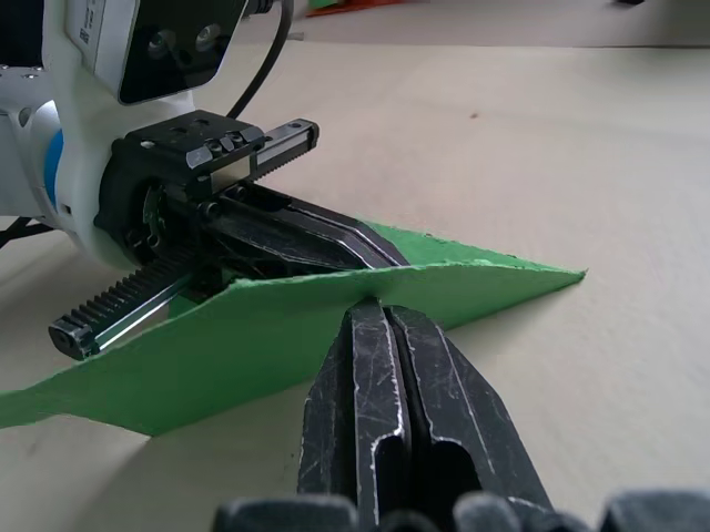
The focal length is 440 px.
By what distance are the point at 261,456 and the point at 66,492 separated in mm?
73

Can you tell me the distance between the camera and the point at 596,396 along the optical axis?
0.107 meters

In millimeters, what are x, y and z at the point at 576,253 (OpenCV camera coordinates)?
(70, -3, 136)

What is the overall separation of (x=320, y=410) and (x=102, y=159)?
0.127m

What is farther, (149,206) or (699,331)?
(149,206)

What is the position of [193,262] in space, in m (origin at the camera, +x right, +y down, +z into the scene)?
(-0.054, 0.000, 0.144)

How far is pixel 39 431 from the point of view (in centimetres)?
16.9

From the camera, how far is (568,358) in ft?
0.378

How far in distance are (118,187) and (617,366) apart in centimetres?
15.9

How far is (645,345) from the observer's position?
0.111 meters

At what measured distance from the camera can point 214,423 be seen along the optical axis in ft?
0.487

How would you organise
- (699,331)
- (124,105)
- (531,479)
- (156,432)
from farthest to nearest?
(156,432)
(124,105)
(699,331)
(531,479)

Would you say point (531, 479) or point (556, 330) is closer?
point (531, 479)

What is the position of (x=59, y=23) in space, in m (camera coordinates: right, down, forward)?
(-0.084, -0.068, 0.121)

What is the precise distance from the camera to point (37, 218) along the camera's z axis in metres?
0.190

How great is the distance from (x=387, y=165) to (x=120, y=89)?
11.4 cm

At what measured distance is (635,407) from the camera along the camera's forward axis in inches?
4.04

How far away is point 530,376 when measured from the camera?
0.381 ft

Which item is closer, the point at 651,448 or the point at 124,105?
the point at 651,448

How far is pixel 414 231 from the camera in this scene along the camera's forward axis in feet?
0.545

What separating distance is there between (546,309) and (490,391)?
70 mm

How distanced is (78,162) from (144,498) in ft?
0.368

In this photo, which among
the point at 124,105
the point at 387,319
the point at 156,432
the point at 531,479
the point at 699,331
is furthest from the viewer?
the point at 156,432
